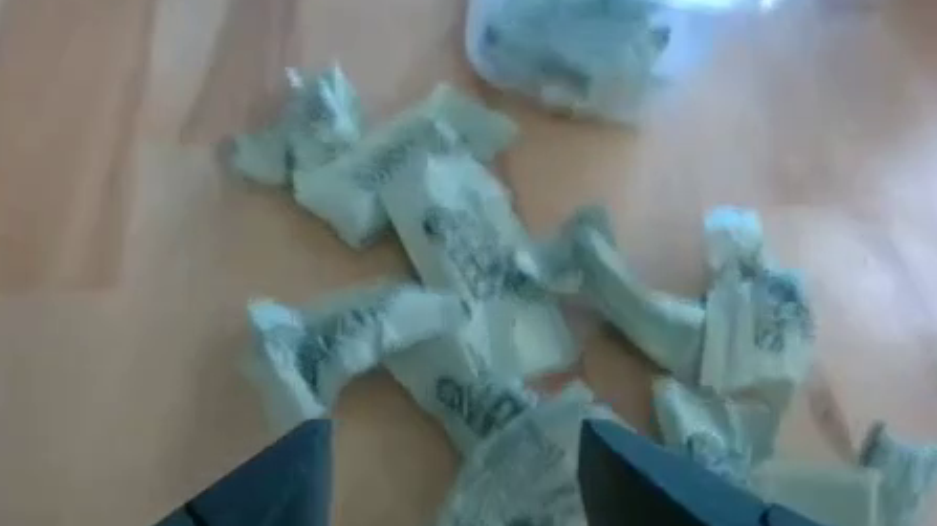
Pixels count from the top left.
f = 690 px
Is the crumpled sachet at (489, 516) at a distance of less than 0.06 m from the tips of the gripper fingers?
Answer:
Yes
